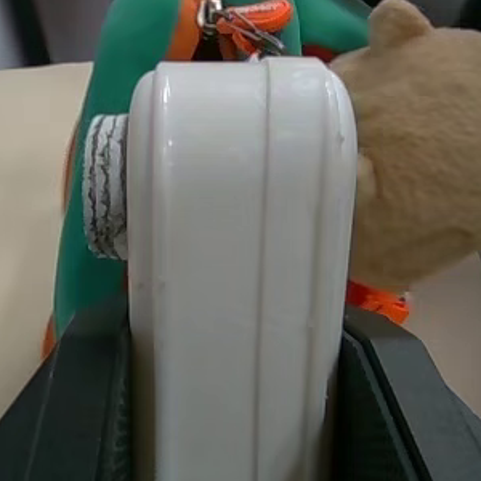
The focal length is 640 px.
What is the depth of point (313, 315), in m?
0.07
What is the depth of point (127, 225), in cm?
7.7
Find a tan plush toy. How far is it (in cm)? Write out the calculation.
Position in the image: (443, 98)
Opposite edges: (427, 21), (451, 263)
Size in the image = √((451 − 427)² + (263 − 21)²) = 243 px
Physical size ≈ 7.0 cm
Distance = focal length × physical size ÷ size in the image = 640 × 7.0 ÷ 243 = 18.4 cm
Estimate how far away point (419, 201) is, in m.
0.17
